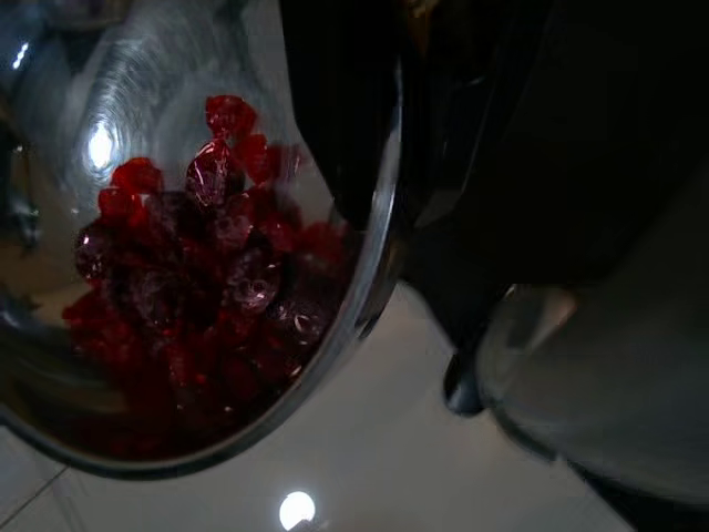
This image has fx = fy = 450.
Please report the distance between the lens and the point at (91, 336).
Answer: I'd estimate 17.5 cm.
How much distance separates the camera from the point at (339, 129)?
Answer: Looks like 6.8 cm.
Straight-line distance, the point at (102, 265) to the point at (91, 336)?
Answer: Close to 3.0 cm.
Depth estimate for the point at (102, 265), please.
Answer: Estimated at 16.7 cm.
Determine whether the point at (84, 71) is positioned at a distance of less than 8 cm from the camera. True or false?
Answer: false
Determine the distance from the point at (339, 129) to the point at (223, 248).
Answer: Somewhere around 9.6 cm.
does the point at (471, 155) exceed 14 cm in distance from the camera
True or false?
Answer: false
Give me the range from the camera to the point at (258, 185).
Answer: Approximately 15.1 cm.
